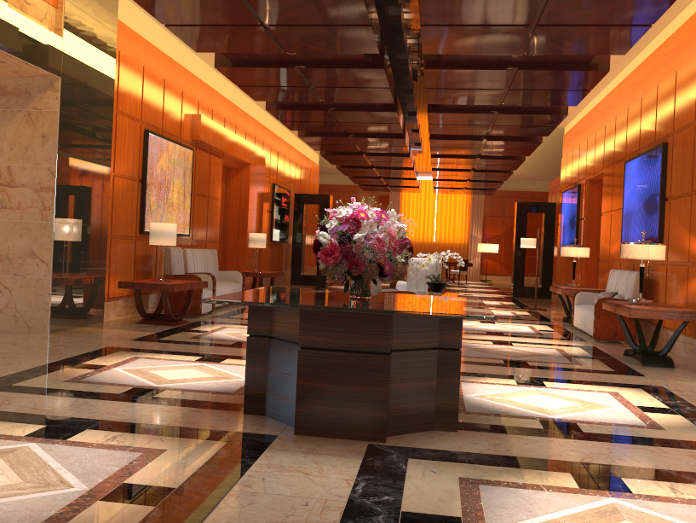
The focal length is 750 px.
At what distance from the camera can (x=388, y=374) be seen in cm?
419

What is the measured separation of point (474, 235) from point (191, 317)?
2224 centimetres

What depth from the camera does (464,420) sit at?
4888 mm

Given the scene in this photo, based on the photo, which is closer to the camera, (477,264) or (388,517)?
(388,517)

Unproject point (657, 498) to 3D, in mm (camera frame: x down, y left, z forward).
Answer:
(1070, -1396, 3492)

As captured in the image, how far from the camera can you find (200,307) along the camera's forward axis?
34.0ft

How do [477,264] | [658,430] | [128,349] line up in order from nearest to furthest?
[658,430] < [128,349] < [477,264]

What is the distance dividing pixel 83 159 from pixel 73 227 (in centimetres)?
80

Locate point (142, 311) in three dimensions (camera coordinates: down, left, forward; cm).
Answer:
(62, 254, 926)

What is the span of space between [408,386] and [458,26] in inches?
170

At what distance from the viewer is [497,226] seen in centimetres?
3131

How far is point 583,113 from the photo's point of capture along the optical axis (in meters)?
15.8

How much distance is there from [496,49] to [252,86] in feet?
12.5

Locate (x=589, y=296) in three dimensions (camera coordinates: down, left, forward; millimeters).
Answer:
(523, -3619, 11520)

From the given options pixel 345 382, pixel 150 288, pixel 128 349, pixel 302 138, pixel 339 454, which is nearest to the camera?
pixel 339 454

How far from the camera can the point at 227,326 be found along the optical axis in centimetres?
958

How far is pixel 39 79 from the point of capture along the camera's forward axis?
7.96m

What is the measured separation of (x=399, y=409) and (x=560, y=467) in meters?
0.94

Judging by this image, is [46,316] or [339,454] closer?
[339,454]

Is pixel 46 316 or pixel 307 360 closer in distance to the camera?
pixel 307 360

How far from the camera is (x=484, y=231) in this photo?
3138cm

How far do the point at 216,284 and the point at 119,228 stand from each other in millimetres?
2492

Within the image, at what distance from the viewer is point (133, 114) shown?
9.98 m
